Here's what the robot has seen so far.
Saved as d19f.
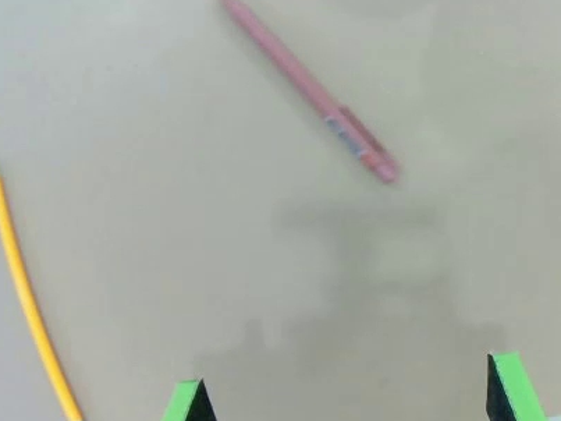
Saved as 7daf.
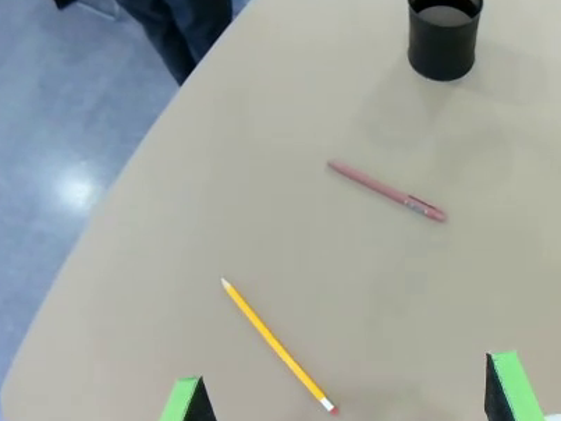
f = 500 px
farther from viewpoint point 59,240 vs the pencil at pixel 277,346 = point 59,240
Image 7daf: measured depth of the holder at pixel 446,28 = 0.477 meters
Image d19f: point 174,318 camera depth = 0.265 meters
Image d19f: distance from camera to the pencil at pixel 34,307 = 0.274 meters
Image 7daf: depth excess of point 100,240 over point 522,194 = 0.106 meters
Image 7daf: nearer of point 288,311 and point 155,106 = point 288,311
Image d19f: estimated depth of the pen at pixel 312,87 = 0.262 meters
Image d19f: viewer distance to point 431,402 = 0.241 meters
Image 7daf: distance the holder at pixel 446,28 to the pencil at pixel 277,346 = 0.368 meters
